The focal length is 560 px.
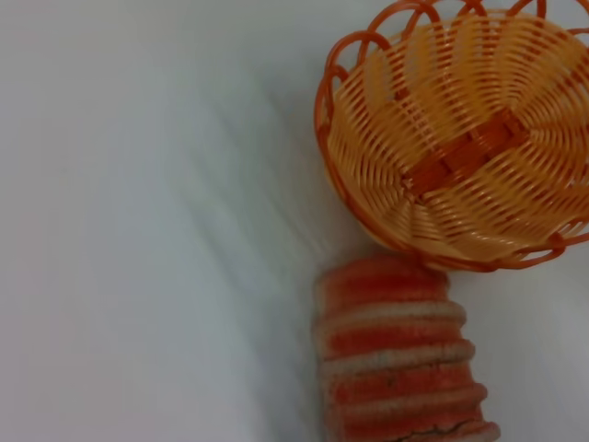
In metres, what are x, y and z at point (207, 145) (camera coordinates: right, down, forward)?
(-0.037, -0.036, 0.256)

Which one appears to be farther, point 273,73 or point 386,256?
point 273,73

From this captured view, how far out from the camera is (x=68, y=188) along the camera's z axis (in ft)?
0.767

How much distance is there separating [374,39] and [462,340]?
0.465ft

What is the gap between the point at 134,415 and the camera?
210mm

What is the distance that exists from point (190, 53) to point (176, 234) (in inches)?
3.62

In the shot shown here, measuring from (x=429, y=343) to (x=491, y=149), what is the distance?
0.402ft

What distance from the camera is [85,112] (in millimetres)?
247

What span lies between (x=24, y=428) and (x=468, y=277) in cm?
19.4

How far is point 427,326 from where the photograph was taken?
20.4cm

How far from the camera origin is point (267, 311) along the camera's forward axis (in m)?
0.235

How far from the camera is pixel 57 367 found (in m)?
0.209

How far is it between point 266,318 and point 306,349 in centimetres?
2.1

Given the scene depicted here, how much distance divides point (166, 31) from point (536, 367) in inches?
9.13

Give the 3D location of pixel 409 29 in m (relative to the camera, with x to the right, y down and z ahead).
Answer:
(0.062, -0.100, 0.290)

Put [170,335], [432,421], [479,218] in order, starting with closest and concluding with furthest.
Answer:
[432,421] → [170,335] → [479,218]

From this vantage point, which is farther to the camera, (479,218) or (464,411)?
(479,218)

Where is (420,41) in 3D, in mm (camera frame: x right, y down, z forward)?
(62, -86, 268)

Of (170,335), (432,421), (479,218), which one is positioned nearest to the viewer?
(432,421)

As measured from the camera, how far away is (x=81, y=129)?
0.801 feet

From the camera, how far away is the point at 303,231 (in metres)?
0.252

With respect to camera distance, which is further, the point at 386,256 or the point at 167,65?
the point at 167,65

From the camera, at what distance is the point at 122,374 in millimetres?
214
